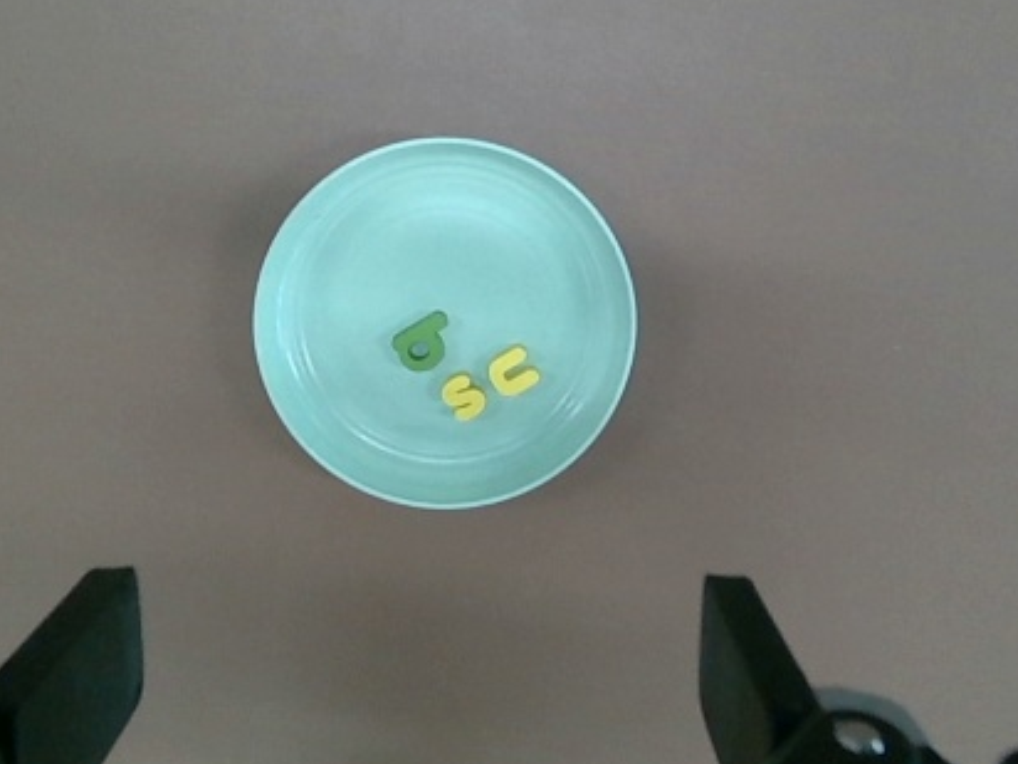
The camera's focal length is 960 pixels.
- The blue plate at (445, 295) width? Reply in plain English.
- My estimate is 0.197 meters.
